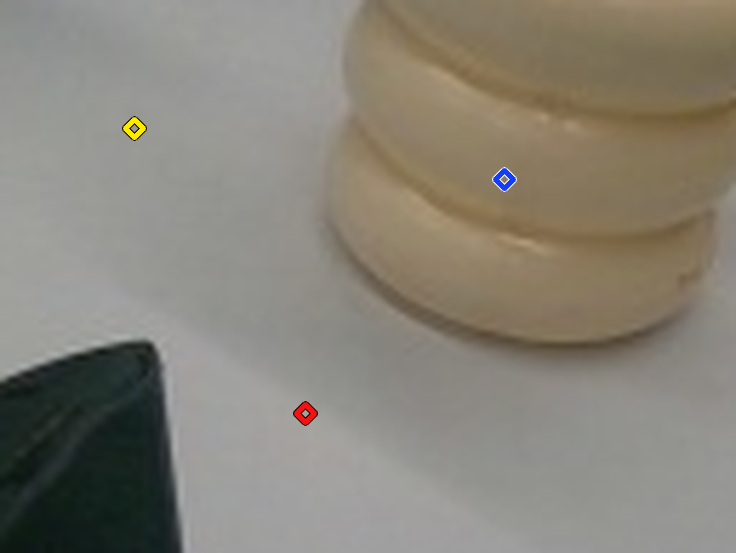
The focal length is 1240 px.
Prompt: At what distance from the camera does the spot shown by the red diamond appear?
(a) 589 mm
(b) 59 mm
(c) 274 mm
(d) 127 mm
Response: (c) 274 mm

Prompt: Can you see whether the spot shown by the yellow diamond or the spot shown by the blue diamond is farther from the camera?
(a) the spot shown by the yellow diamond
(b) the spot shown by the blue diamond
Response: (a) the spot shown by the yellow diamond

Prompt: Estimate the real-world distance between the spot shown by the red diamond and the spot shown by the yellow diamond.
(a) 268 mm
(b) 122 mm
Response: (b) 122 mm

